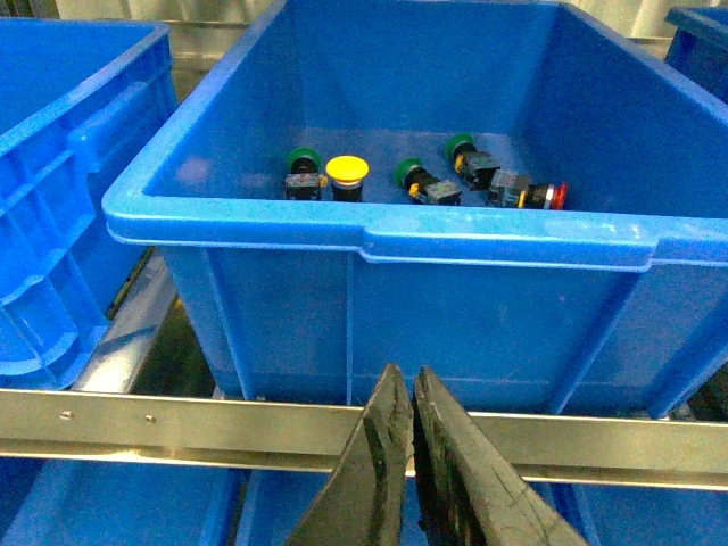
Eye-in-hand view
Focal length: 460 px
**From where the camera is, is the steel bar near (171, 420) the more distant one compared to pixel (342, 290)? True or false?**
True

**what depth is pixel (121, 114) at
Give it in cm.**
34.4 cm

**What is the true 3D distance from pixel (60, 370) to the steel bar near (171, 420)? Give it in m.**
0.089 m

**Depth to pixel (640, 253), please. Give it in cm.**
18.4 cm

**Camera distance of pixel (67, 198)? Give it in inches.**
11.8 in

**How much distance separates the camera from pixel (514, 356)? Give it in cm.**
25.8 cm

